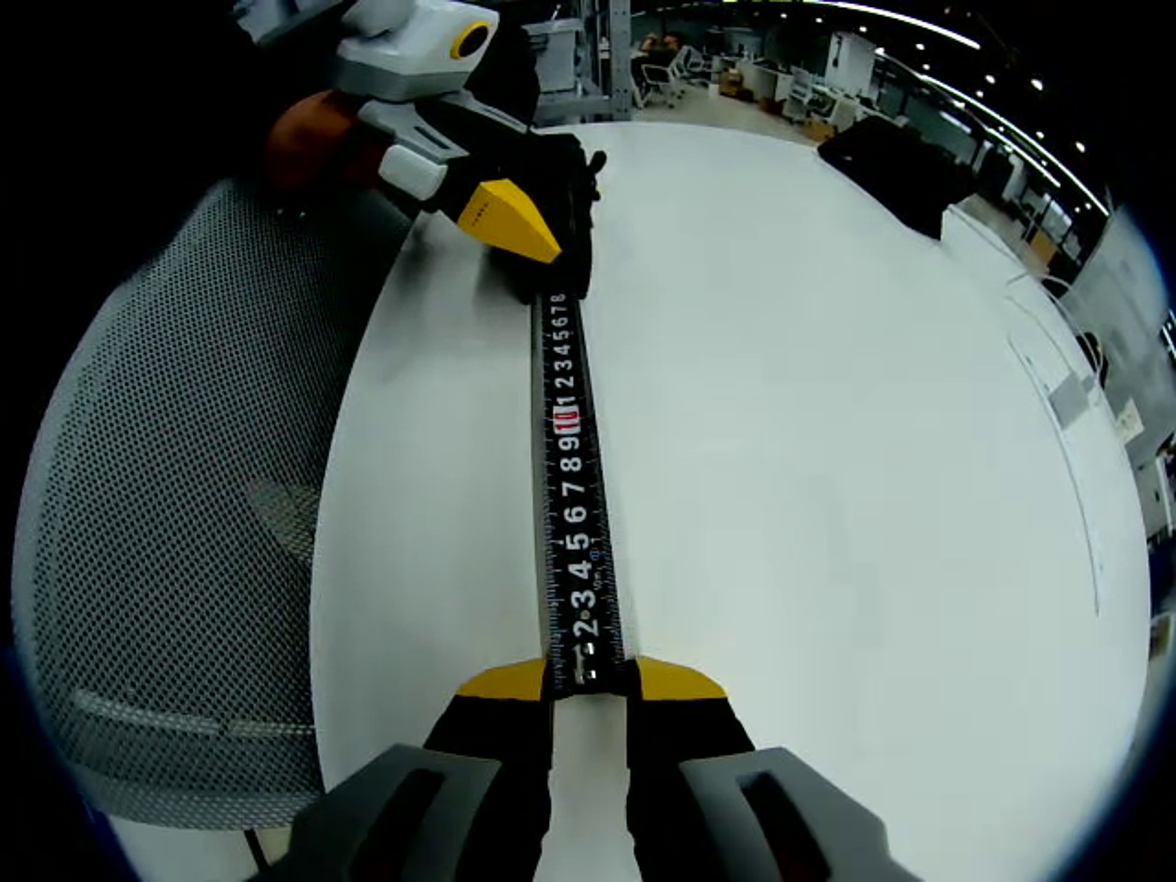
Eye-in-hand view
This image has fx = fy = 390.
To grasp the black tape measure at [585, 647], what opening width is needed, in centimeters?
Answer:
2.2
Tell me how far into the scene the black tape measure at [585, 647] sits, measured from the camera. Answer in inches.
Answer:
4.3
